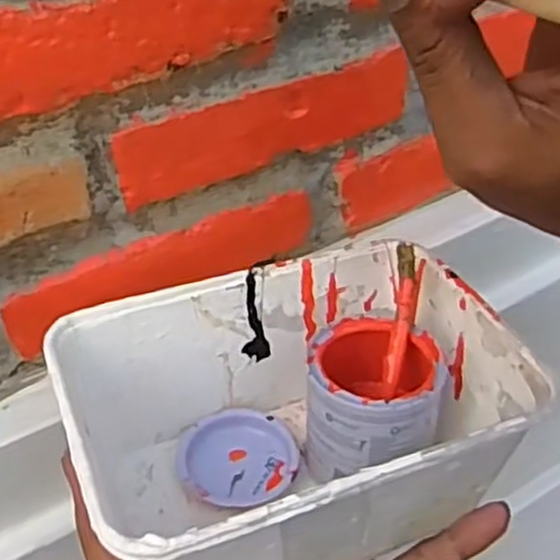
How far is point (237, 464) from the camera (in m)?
0.334
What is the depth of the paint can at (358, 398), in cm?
32.7
